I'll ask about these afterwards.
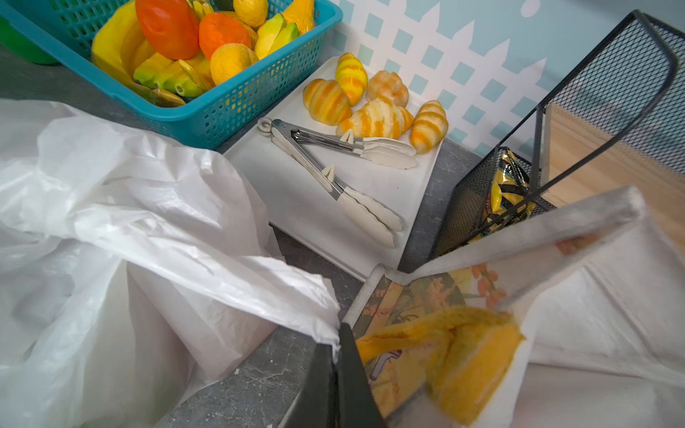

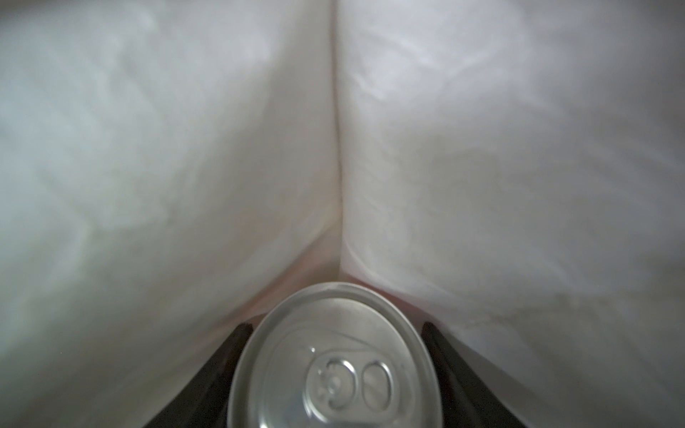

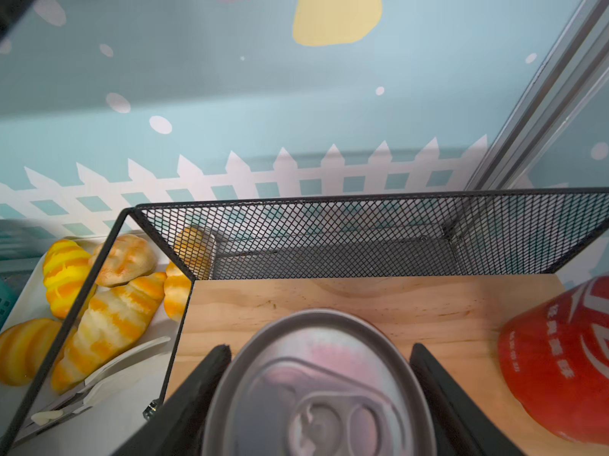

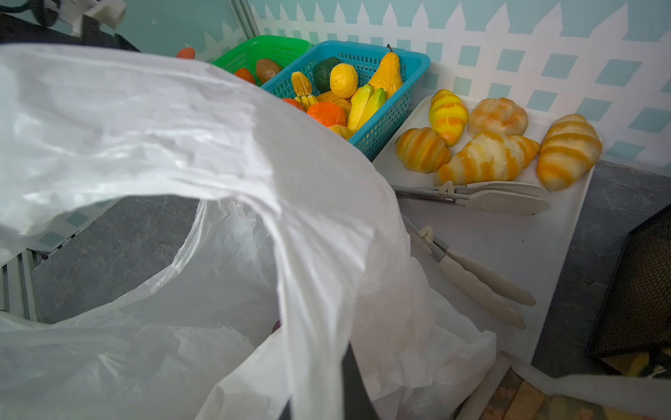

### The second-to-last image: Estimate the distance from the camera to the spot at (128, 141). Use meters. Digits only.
0.292

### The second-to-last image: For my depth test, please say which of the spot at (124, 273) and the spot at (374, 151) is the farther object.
spot at (124, 273)

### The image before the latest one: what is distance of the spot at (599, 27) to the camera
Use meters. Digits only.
0.179

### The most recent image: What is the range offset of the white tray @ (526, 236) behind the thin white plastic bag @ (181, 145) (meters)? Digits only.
0.239

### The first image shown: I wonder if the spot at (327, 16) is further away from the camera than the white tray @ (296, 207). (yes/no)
yes

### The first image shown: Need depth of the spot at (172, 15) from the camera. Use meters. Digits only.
0.316

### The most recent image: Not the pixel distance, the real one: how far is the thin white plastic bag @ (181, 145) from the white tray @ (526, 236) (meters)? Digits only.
0.375

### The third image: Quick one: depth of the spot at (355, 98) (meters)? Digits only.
0.253

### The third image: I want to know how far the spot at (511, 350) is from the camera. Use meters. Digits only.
0.149

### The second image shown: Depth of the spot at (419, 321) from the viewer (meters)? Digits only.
0.090

